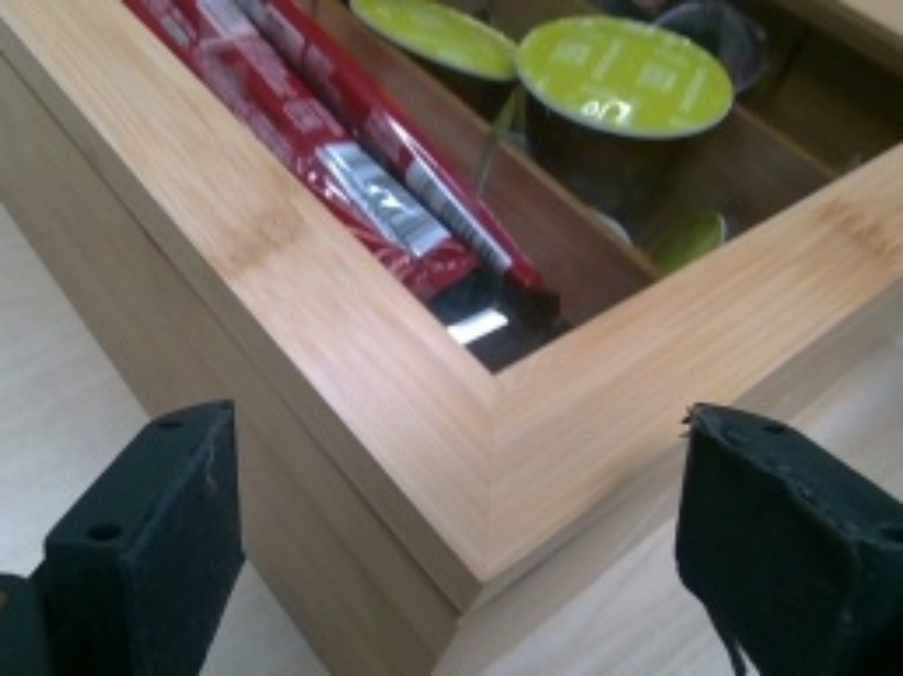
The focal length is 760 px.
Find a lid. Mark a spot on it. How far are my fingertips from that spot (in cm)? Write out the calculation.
Where the fingertips would meet: pixel (464, 471), depth ≈ 11.4 cm
Lid: pixel (614, 71), depth ≈ 18.2 cm
Forward = object depth - fingertip depth = 18.2 - 11.4 = 6.8 cm
Right of the fingertips ≈ 4.2 cm
Down from the fingertips ≈ -9.1 cm
Straight-line distance = sqrt(forward^2 + right^2 + down^2) = sqrt(6.8^2 + 4.2^2 + (-9.1)^2) = 12.1 cm
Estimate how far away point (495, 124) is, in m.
0.208
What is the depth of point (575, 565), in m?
0.144
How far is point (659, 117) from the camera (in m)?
0.174
